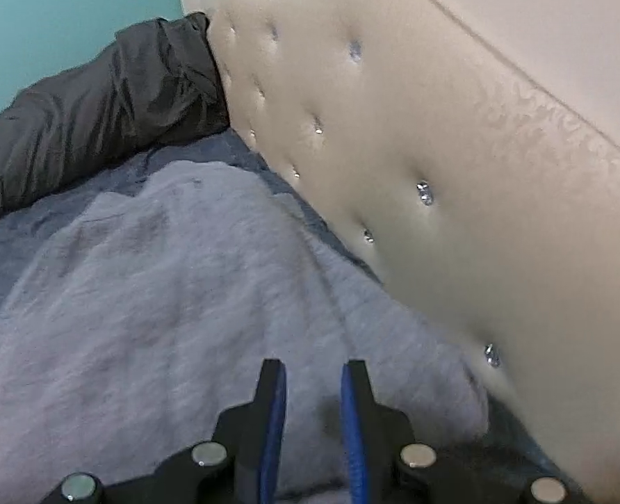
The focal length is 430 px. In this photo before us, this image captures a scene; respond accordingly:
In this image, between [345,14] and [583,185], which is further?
[345,14]

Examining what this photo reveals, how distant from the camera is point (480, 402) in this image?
16.4cm

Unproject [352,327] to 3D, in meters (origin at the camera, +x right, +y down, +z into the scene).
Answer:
(0.017, 0.030, 0.167)

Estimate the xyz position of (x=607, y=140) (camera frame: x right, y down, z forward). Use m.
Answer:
(0.143, -0.055, 0.164)

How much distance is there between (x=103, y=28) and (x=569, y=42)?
1161 millimetres

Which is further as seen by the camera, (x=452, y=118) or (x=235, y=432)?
(x=452, y=118)

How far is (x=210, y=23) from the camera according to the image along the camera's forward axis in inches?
29.96

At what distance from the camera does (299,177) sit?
0.599m

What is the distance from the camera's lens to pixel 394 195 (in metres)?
0.361

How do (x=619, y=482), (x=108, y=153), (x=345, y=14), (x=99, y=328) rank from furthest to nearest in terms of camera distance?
(x=108, y=153) > (x=345, y=14) > (x=619, y=482) > (x=99, y=328)

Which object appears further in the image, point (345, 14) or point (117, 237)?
point (345, 14)

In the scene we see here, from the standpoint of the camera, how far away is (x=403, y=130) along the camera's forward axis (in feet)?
1.028

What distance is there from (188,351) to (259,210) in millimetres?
97

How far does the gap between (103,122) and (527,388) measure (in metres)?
0.870

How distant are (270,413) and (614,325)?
18.7cm

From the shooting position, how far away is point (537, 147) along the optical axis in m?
0.198

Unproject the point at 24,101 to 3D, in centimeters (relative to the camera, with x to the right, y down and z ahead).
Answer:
(-71.3, -38.2, 84.6)

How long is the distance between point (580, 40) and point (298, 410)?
0.689 feet

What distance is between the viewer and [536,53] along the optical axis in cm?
18.7

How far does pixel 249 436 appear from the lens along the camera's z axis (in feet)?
0.274

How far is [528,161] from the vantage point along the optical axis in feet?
0.680

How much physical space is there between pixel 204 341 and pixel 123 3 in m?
1.151

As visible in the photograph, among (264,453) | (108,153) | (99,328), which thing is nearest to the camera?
(264,453)
